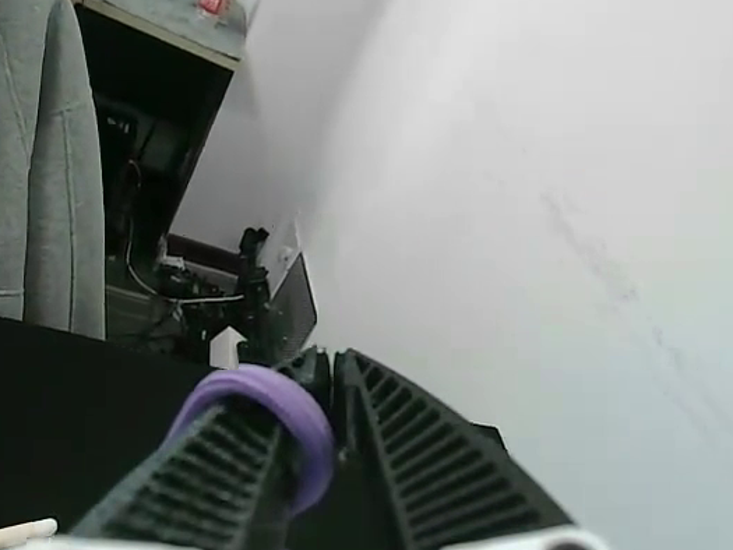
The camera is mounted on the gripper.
Assess if pixel column 373, row 285 is at a larger distance from the camera than pixel column 328, row 536. Yes or no?
=> Yes.
Find out if pixel column 721, row 302 is farther than 30 cm from the camera
Yes or no?
=> Yes.
Work out how far pixel column 652, row 411 is from the camera's viewpoint.
=> Around 61 cm.
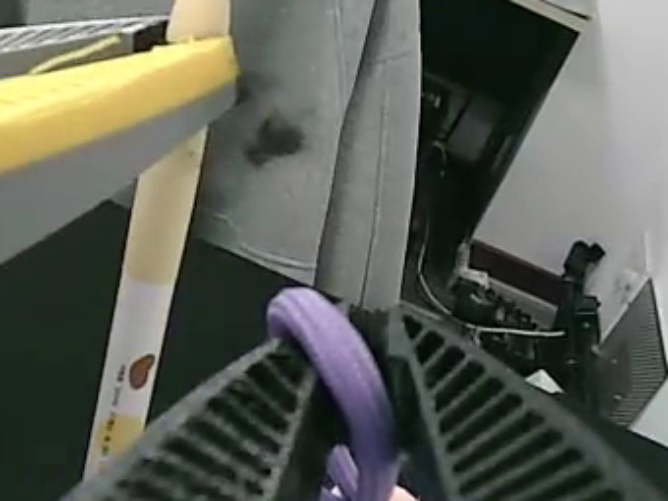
Assess if pixel column 71, row 305 is at a larger distance from the camera than pixel column 600, row 6. Yes or no?
=> No.
Find out if pixel column 111, row 122 is farther than 20 cm from the camera
Yes or no?
=> No.
Work out how far pixel column 83, row 325 is from the camera's viewpoint.
=> Around 56 cm.
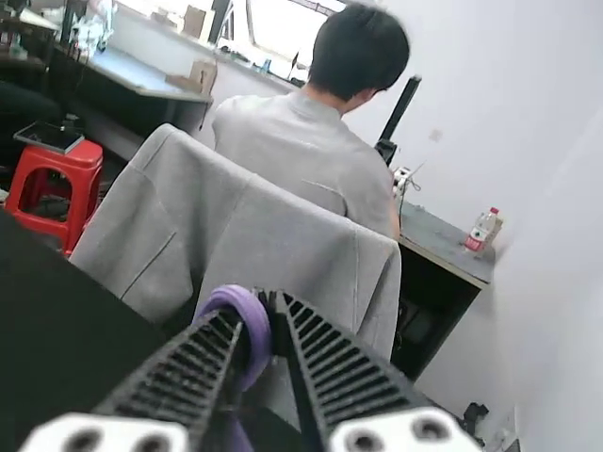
Assess if pixel column 351, row 231 is at a larger distance from the camera than pixel column 509, row 432. Yes or no?
=> No.
Find out if pixel column 55, row 314 is farther than 40 cm from the camera
Yes or no?
=> Yes.
Work out how far pixel column 480, row 98 is from the camera's viewpoint.
=> Around 172 cm.
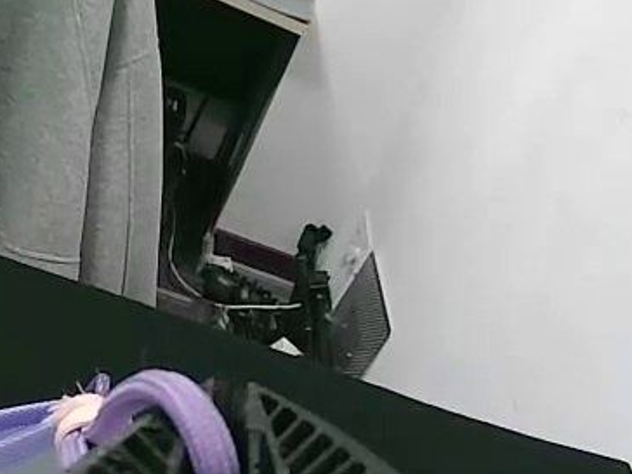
Assess if pixel column 509, row 59 is at a larger distance from the camera than pixel column 148, row 395. Yes or no?
=> Yes.
Find out if pixel column 35, row 344 is farther than 100 cm from the camera
Yes or no?
=> No.
Work out how far pixel column 462, row 422 is from the camera's viewpoint.
=> Around 68 cm.
